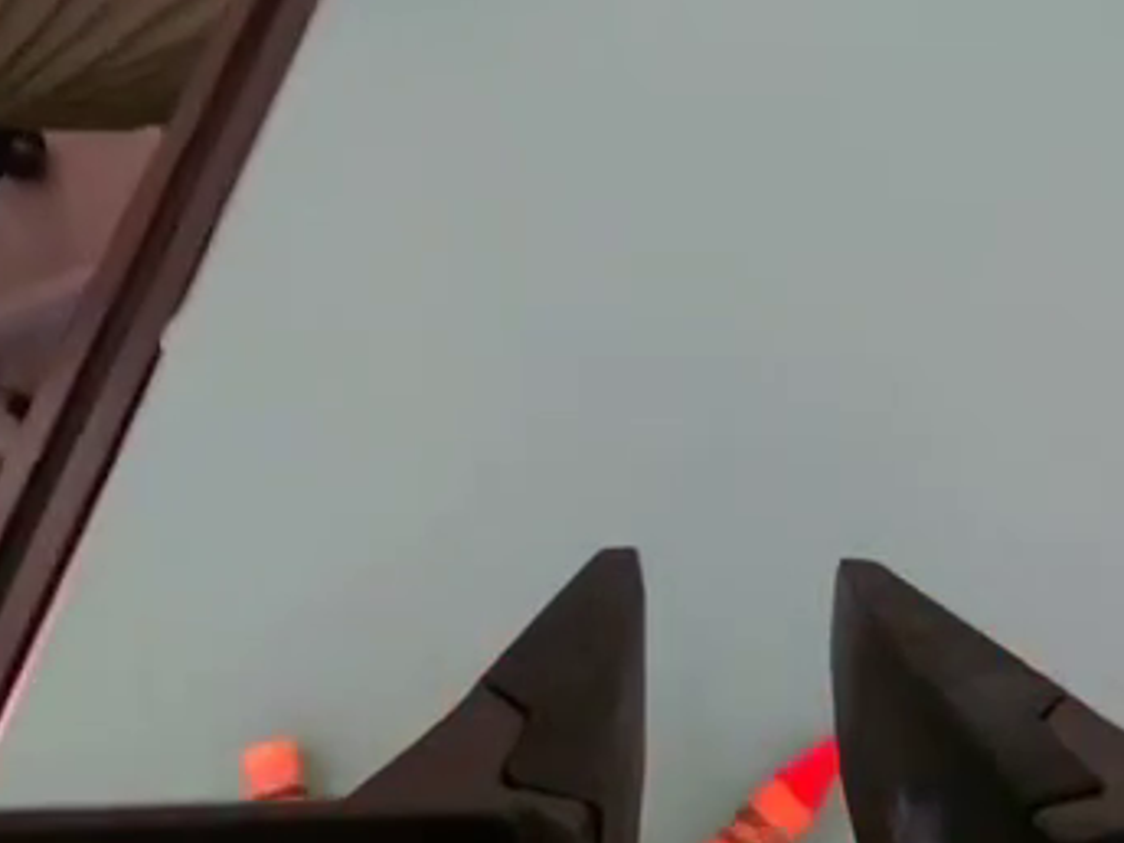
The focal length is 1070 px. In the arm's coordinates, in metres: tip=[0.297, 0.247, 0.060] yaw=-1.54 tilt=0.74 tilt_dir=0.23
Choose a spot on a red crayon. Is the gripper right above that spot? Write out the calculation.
Red crayon: pixel (746, 828)
Where the gripper would land: (780, 680)
Error right in the image ≈ -0.006 m
Error up in the image ≈ -0.022 m
Image right, in the arm's axes = (cos(yaw), sin(yaw)) = (cos(-1.54), sin(-1.54)) = (0.031, -1.000)
Image up, in the arm's axes = (-sin(yaw), cos(yaw)) = (1.000, 0.031)
Move = error right · image right + error up · image up = -0.006 · (0.031, -1.000) + (-0.022) · (1.000, 0.031) = (-0.022, 0.005) m
Target = tip + move = (0.297, 0.247) + (-0.022, 0.005) = (0.275, 0.252) m
Length of the move = √((-0.022)² + 0.005²) = 0.023 m
Lined up (within 0.02 m)? 0.023 ≥ 0.02, so no
